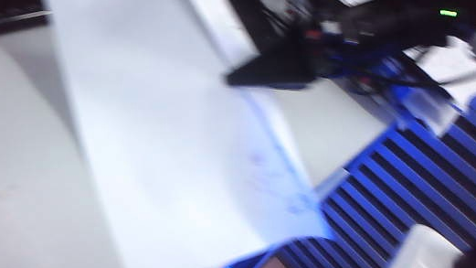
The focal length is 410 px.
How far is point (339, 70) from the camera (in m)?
0.358
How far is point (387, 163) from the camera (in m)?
1.016
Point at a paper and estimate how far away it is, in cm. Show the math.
Position in the image: (166, 145)
Edge pixels: (83, 152), (257, 88)
Apparent size = sqrt((257 - 83)^2 + (152 - 88)^2) = 185 px
True size ≈ 16.6 cm
Depth = focal length * true size / apparent size = 410 * 16.6 / 185 = 36.8 cm
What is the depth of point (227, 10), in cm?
37.2
